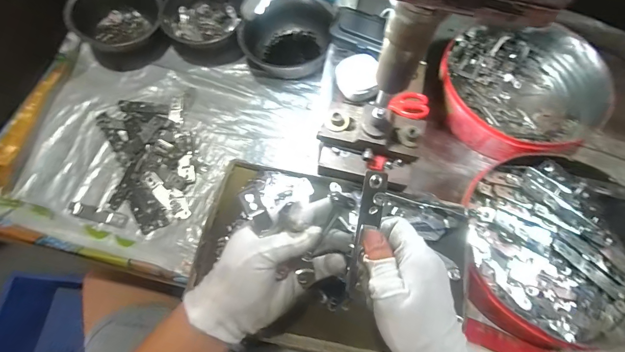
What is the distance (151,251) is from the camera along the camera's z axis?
446 mm

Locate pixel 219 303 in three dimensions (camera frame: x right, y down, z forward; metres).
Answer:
(-0.073, 0.101, 0.252)

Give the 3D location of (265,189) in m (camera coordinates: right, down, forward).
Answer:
(-0.060, 0.017, 0.407)

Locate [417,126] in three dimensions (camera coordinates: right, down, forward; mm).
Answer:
(128, -61, 389)

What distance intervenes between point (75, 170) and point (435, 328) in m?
0.536

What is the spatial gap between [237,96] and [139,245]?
27.4 centimetres

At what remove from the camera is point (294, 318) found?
352 mm

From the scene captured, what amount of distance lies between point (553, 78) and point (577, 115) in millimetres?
74

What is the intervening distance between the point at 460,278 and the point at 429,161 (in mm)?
195

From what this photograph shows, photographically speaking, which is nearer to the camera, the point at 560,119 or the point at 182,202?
the point at 182,202

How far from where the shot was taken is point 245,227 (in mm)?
283

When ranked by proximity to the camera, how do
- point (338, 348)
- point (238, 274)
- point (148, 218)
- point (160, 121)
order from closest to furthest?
point (238, 274) < point (338, 348) < point (148, 218) < point (160, 121)

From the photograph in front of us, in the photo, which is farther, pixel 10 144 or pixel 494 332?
pixel 10 144

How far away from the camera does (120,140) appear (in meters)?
0.505

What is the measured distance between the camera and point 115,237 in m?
0.451

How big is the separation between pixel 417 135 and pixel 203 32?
1.377 feet

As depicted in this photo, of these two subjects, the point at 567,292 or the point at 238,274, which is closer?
the point at 238,274

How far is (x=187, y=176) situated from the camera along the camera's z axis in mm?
485

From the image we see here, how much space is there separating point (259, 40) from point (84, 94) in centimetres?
31.3

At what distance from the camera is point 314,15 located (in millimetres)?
559

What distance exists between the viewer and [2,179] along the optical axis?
1.536 feet

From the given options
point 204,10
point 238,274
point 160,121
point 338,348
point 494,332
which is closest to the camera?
point 238,274

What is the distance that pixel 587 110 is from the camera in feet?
1.712
